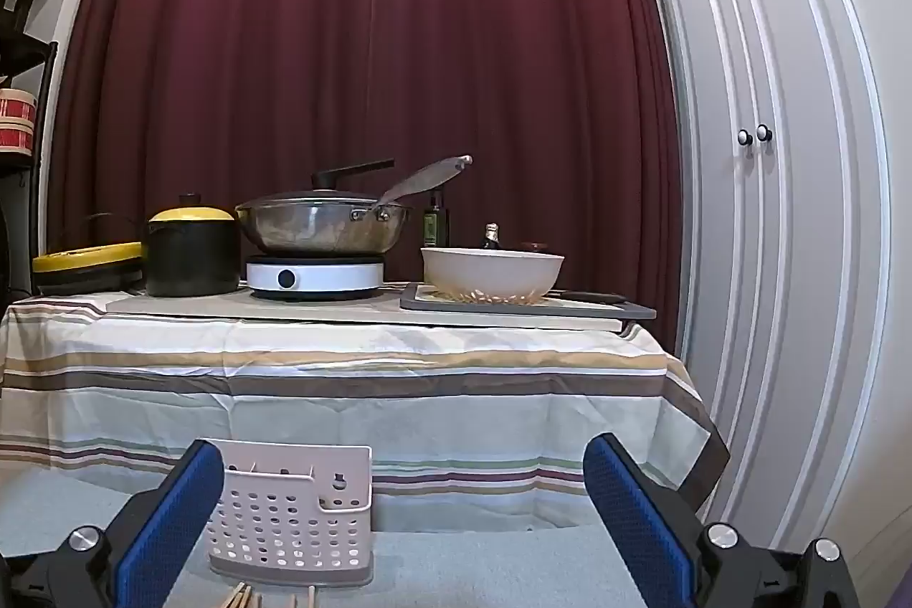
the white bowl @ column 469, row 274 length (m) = 0.21
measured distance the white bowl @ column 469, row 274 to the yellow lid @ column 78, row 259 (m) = 0.76
